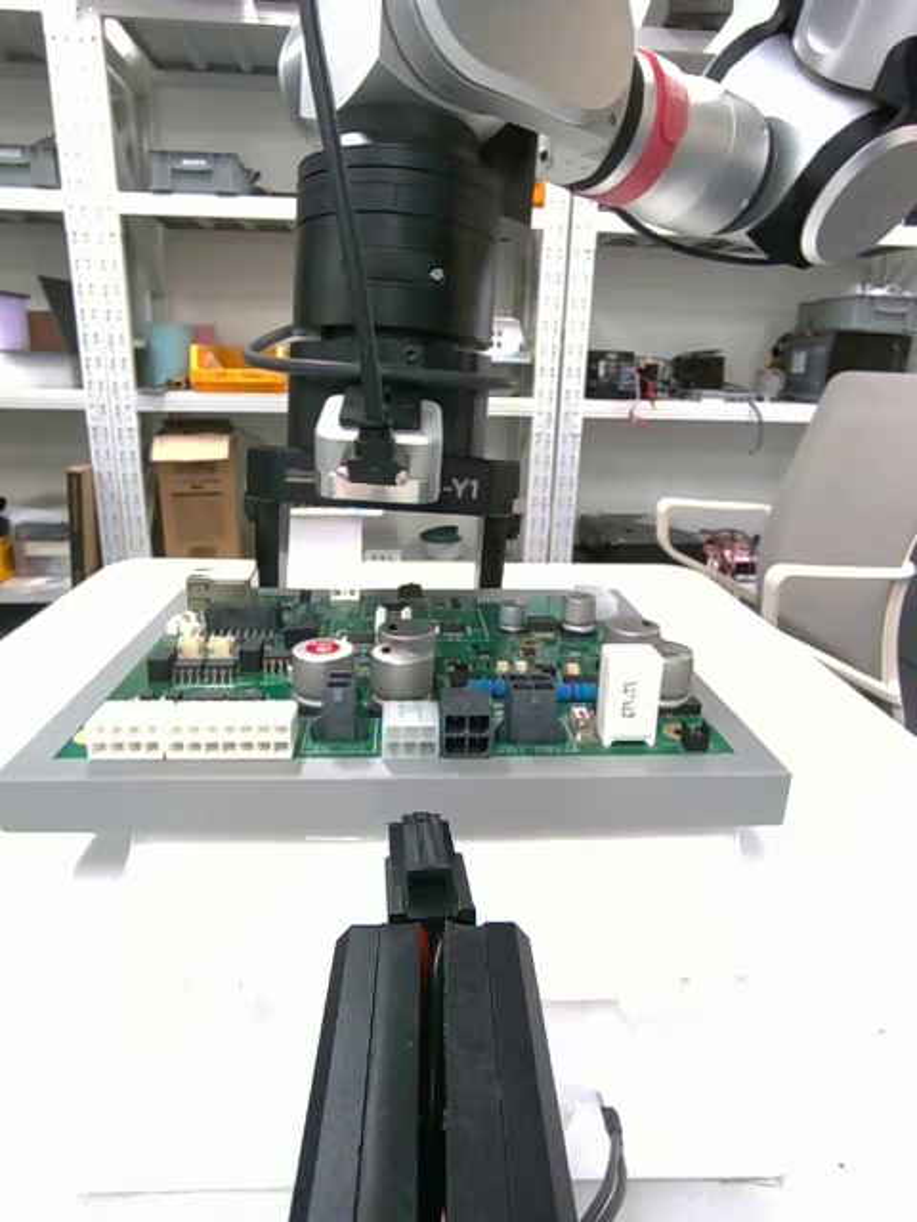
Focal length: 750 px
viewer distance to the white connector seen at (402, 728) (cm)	18.9
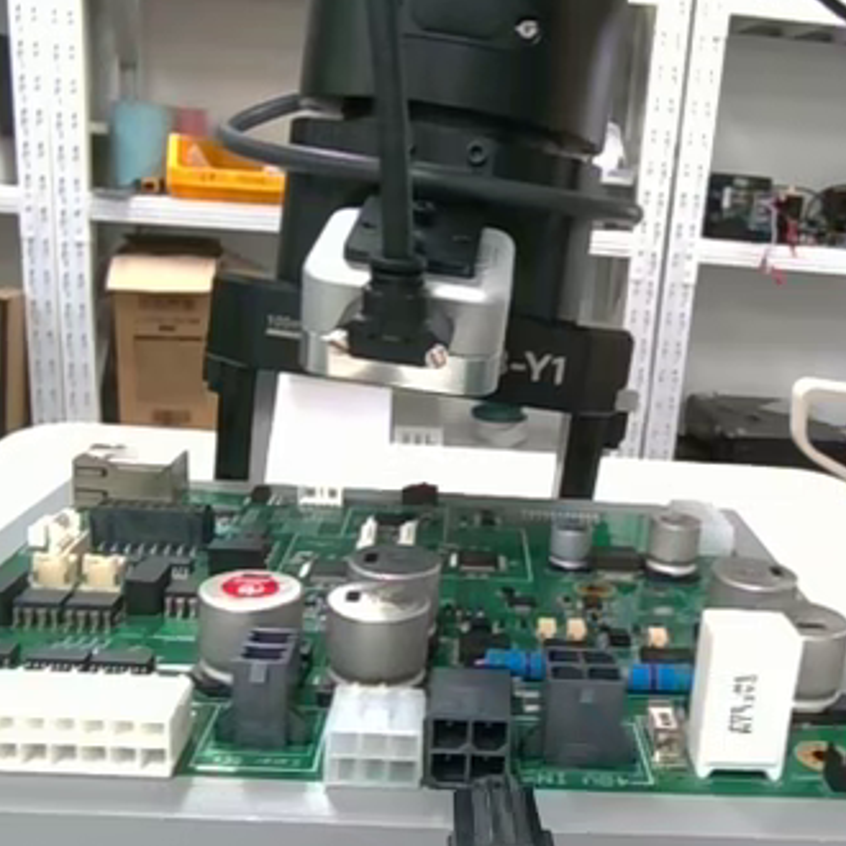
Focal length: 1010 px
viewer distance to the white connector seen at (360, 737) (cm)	15.1
